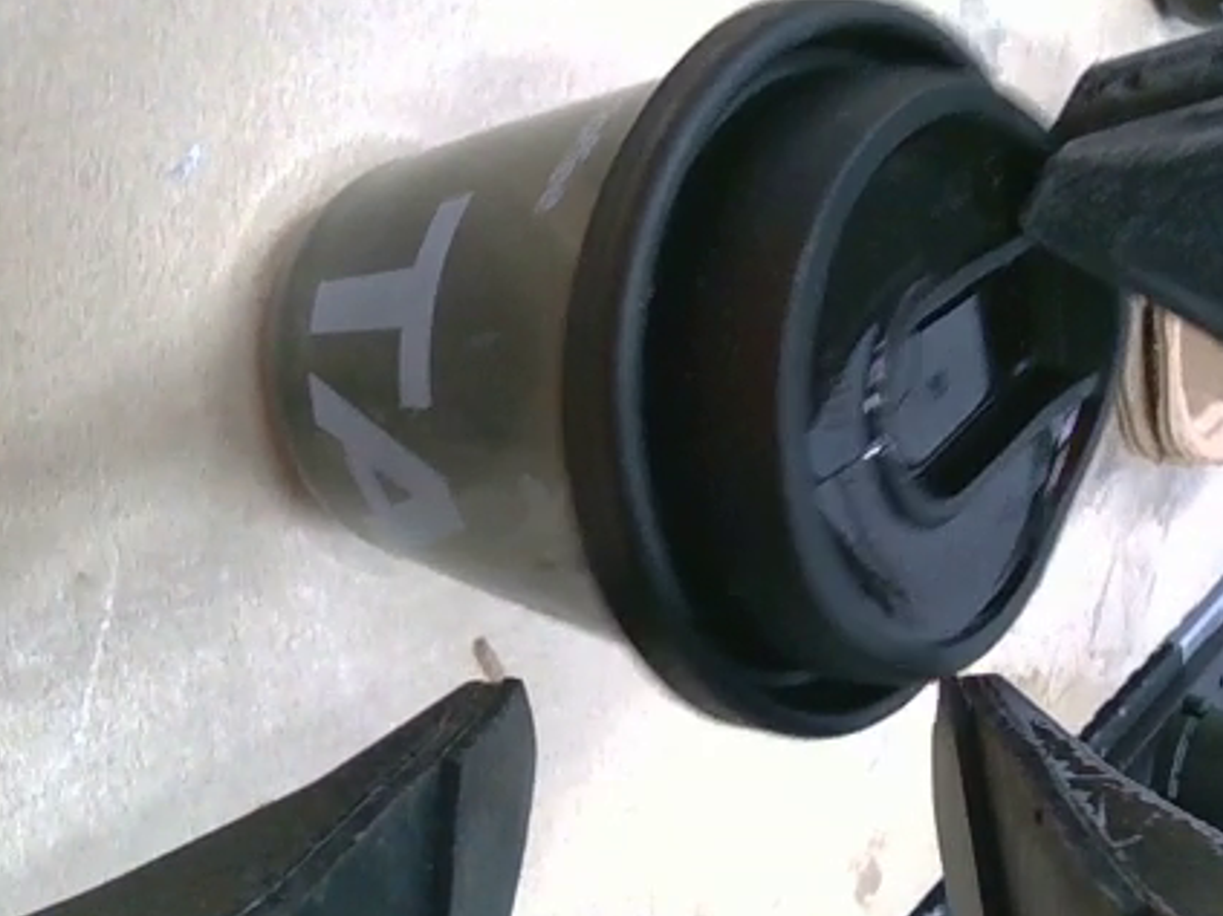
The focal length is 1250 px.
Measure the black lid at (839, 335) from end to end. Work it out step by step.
True size ≈ 8.4 cm
Endpoints: (721, 714), (935, 30)
Size in pixels = √((935 - 721)² + (714 - 30)²) = 717 px
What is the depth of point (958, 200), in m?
0.143
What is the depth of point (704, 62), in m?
0.132
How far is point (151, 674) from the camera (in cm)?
18.2
